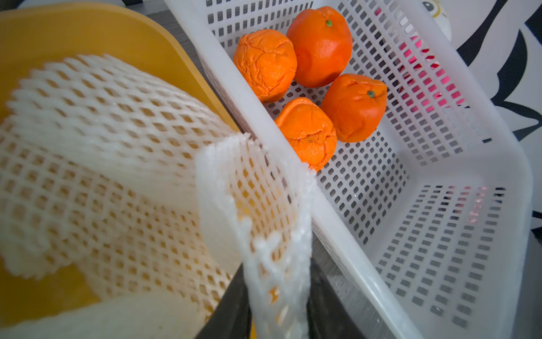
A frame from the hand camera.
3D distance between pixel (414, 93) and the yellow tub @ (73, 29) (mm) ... 336
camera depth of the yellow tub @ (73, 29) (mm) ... 113
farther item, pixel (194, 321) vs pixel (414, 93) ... pixel (414, 93)
